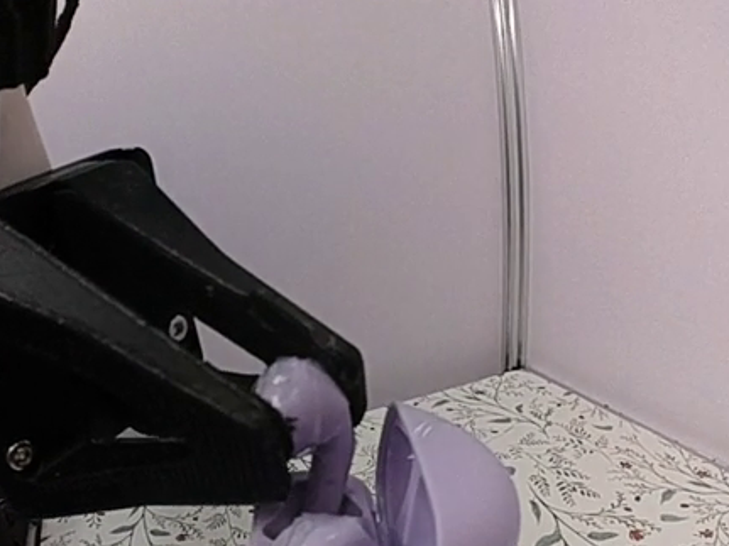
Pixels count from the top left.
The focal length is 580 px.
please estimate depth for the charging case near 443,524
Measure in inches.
2.5 inches.
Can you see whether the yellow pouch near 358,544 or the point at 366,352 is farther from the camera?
This image doesn't seem to have a yellow pouch in it.
